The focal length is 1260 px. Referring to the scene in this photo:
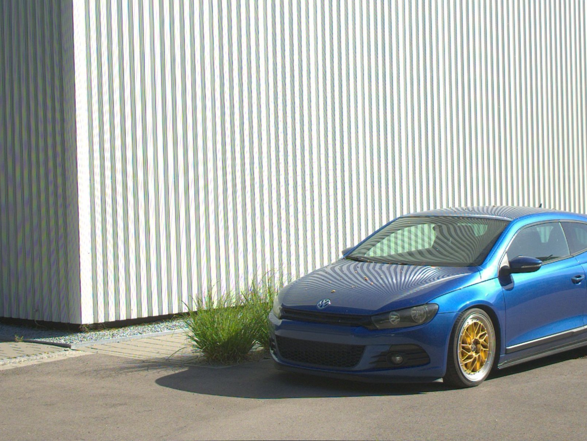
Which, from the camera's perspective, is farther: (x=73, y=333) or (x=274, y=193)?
(x=274, y=193)

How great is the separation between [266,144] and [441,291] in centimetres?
558

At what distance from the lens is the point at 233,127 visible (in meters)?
14.5

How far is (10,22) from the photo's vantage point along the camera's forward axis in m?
13.8

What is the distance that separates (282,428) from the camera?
8.32 m

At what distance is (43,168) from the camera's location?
1344 centimetres

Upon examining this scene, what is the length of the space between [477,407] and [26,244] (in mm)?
6346

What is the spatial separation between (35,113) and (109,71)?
980 millimetres

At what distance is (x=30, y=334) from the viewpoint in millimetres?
13350

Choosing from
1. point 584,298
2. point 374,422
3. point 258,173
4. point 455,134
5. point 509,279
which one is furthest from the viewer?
point 455,134

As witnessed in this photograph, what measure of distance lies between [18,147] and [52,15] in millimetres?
1501

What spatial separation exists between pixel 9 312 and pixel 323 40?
16.7 feet

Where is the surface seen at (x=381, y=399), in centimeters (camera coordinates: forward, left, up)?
(948, -66, -133)

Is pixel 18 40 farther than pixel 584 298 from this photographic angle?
Yes

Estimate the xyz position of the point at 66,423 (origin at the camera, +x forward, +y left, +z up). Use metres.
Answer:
(8.56, 1.55, -1.37)

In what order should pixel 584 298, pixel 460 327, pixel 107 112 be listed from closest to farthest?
pixel 460 327 < pixel 584 298 < pixel 107 112

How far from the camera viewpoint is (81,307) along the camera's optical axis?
1308cm

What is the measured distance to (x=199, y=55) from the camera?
14122 millimetres

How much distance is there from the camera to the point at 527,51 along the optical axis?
18953mm

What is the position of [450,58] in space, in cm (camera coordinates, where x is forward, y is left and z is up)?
(1750, -219, 223)

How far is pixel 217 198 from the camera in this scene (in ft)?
46.9

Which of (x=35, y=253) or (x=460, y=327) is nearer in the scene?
(x=460, y=327)

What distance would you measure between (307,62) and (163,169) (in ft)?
8.79
